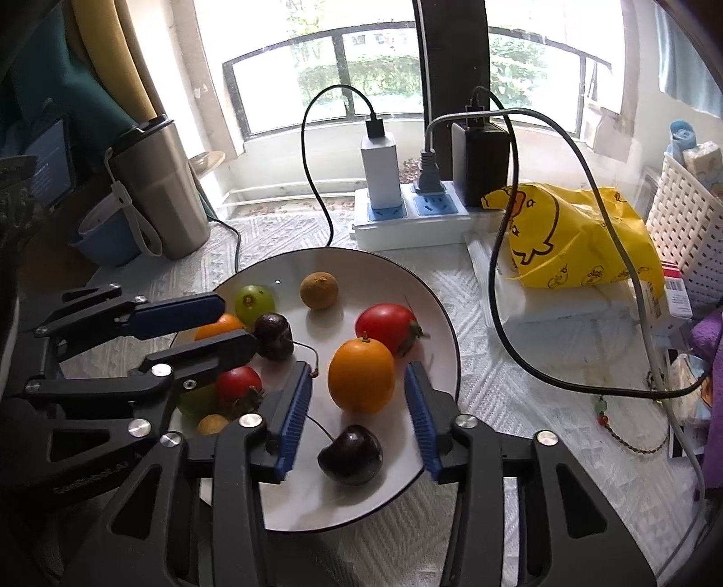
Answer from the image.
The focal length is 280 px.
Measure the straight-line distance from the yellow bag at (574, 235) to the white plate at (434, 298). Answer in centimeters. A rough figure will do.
approximately 9 centimetres
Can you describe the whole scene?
Black grippers reach over a round white plate holding small fruits in orange, red, green, brown and dark colours. Behind it, a power strip with chargers and cables sits near a bright window. A metal tumbler stands on the left, and a yellow bag and a white woven basket are on the right.
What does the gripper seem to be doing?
Picking up fruit from a plate
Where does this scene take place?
At a cloth-covered table by a window
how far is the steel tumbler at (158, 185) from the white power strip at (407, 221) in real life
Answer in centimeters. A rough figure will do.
approximately 25 centimetres
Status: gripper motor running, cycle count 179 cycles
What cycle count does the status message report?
179 cycles
